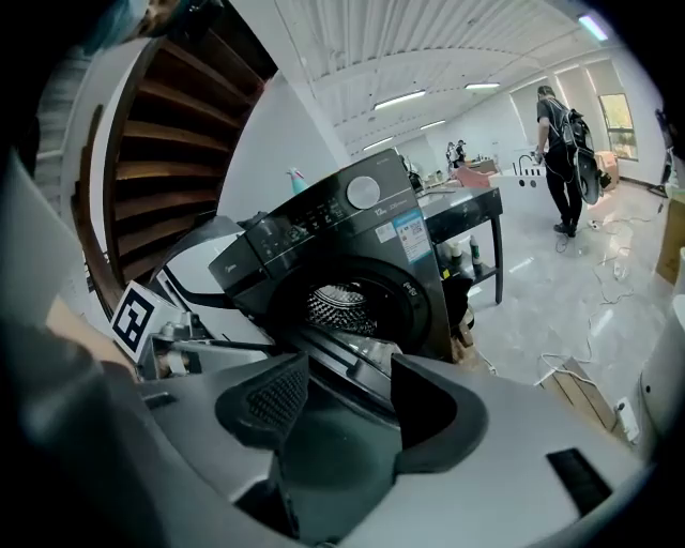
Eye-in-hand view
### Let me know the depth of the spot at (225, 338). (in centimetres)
About 65.5 cm.

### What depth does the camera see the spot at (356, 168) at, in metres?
About 0.288 m.

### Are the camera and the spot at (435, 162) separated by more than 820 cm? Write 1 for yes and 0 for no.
0

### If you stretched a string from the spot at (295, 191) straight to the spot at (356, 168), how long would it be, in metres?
About 0.435 m.

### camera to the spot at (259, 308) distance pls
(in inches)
About 17.6 in.

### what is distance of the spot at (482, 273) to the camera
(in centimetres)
About 86.1 cm.

